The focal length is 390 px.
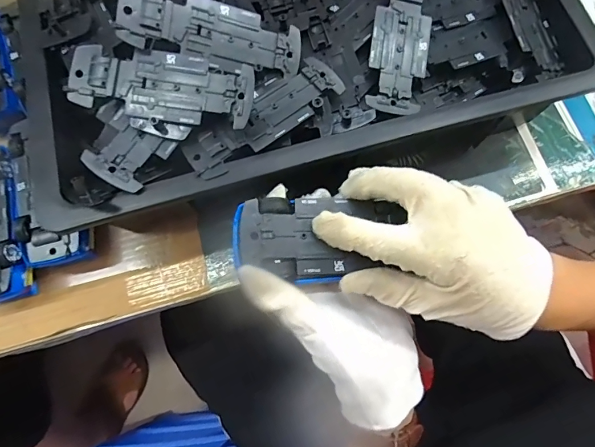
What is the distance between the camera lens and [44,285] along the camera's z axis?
1.192 feet

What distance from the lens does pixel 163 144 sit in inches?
11.21

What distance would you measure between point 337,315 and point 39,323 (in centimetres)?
26.7

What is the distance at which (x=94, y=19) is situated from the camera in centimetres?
31.1

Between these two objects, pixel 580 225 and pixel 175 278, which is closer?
pixel 175 278

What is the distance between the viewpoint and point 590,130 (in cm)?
38.2

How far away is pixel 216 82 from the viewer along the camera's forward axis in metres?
0.28

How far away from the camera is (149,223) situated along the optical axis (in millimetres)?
363

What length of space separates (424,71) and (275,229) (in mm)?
188

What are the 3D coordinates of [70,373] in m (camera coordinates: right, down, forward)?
(-0.481, 0.317, 0.879)

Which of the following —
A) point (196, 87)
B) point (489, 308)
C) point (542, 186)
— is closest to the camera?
point (489, 308)

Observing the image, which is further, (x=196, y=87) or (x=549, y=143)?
(x=549, y=143)

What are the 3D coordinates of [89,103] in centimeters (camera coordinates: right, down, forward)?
(-14.5, -8.4, 28.2)

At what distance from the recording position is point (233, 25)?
289 mm

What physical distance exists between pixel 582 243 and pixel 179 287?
3.791 ft

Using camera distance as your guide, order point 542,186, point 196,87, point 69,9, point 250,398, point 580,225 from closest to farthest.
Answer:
point 196,87 → point 69,9 → point 542,186 → point 250,398 → point 580,225

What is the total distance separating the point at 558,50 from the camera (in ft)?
1.06

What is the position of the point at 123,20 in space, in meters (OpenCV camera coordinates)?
(-0.117, -0.136, 0.267)

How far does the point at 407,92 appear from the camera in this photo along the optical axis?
1.011ft

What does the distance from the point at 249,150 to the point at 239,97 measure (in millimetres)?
37

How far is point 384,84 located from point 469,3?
12.2 centimetres

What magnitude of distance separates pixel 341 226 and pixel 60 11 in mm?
285

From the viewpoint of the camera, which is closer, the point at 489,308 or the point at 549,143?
the point at 489,308
